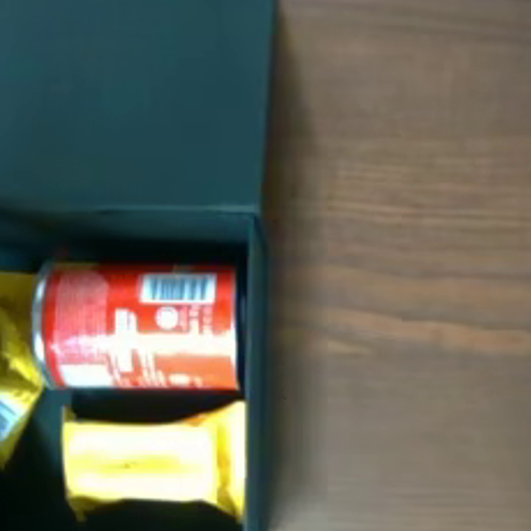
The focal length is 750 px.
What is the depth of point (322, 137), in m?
0.448
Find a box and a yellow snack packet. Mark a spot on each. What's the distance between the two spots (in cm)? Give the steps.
Box: pixel (68, 141), depth: about 38.1 cm
Yellow snack packet: pixel (176, 460), depth: about 40.0 cm
Difference in the image plane: about 17.2 cm
Depth difference = 40.0 - 38.1 = 1.9 cm
Straight-line distance = sqrt(difference in the image plane^2 + depth difference^2) = sqrt(17.2^2 + 1.9^2) = 17.3 cm
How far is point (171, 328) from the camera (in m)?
0.371
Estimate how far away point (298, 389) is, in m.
0.441
